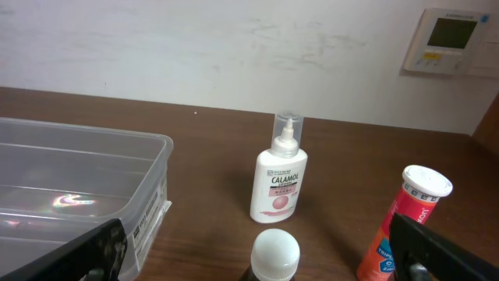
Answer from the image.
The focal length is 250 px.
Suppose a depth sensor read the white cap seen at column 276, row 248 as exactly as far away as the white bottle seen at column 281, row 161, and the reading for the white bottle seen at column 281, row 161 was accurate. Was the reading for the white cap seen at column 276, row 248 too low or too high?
Too high.
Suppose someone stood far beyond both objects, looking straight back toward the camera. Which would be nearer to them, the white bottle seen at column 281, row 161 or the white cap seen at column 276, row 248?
The white bottle.
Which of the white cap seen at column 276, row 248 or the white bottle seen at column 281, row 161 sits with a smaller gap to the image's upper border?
The white bottle.
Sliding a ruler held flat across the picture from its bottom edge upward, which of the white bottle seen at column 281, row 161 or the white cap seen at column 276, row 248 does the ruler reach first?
The white cap.
